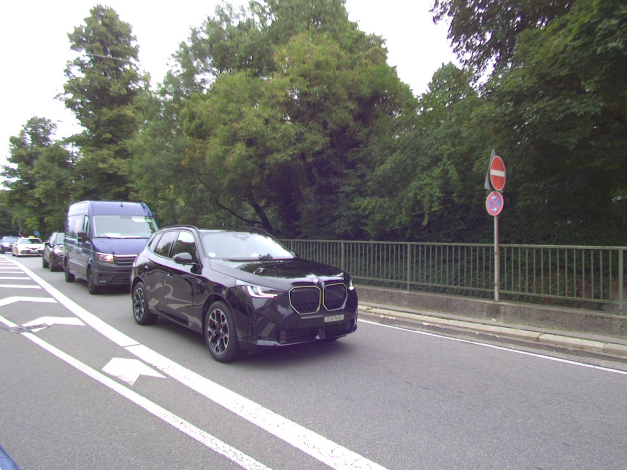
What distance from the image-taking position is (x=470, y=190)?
14.1 meters

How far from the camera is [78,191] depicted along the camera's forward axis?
35167mm

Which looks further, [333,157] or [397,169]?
[333,157]

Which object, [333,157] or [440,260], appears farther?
[333,157]

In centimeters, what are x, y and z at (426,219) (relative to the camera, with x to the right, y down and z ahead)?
(406, -54, 1512)

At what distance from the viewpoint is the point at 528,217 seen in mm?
13079

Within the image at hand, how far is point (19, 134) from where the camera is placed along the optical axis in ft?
171

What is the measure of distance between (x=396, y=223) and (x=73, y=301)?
1161cm

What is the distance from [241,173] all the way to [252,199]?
10.5m

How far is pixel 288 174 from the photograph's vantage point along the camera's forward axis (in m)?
22.1

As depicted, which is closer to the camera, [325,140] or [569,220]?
[569,220]

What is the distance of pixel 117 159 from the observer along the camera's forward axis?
37.9m

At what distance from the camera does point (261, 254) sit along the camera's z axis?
22.6 feet

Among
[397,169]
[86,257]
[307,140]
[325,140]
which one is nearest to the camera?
[86,257]

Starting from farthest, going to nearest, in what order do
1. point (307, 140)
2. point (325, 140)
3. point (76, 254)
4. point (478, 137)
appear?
point (307, 140)
point (325, 140)
point (478, 137)
point (76, 254)

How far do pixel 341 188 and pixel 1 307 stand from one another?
1155 centimetres

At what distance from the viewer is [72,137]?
4395 cm

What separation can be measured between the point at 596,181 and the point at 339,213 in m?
9.05

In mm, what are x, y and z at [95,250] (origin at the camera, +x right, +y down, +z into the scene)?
(-5564, 378, 10963)

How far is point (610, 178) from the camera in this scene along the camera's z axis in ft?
44.1

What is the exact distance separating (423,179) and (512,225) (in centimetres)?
346

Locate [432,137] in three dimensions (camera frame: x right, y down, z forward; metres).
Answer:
(3.97, -3.16, 14.04)

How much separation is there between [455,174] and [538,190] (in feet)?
7.86
